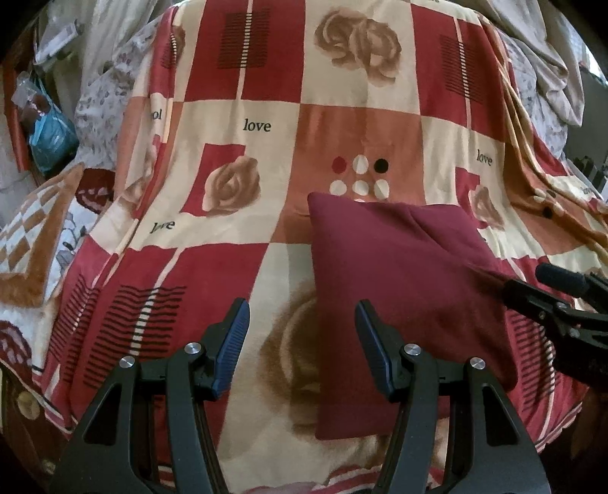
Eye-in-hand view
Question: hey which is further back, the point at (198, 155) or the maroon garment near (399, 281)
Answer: point at (198, 155)

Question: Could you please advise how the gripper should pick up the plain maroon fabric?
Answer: Pinch an edge and lift gently.

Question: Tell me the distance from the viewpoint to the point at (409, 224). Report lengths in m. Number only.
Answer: 0.232

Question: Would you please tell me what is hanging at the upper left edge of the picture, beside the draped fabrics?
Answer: It is a blue plastic bag.

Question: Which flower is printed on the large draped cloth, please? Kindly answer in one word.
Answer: Rose

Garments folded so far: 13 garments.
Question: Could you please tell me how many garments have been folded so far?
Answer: So far, 13 garments have been folded.

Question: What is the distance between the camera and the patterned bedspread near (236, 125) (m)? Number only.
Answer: 0.399

